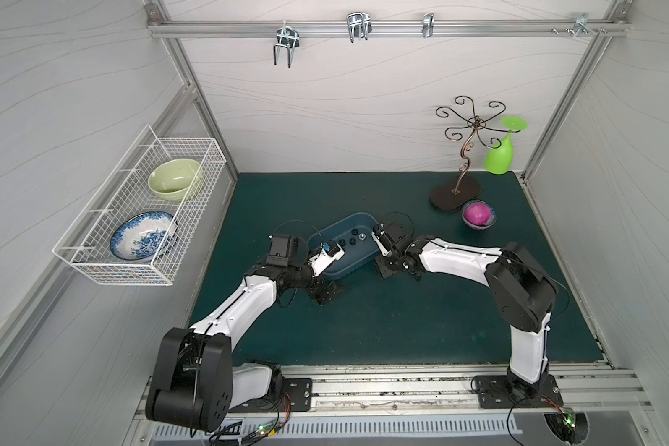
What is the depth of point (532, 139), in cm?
114.3
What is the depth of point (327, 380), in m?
0.783
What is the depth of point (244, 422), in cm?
72.0
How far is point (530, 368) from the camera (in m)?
0.614
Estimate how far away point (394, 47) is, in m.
0.875
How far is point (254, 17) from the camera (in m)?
0.815
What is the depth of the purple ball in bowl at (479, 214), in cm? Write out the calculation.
Actual size: about 11.2 cm
Opposite edges: (479, 198), (479, 230)
Size in the image = 230 - 198 = 32 px
Focal length: about 310 px
Distance from the camera = focal length * actual size / size in the image = 310 * 11.2 / 32 = 108.5 cm
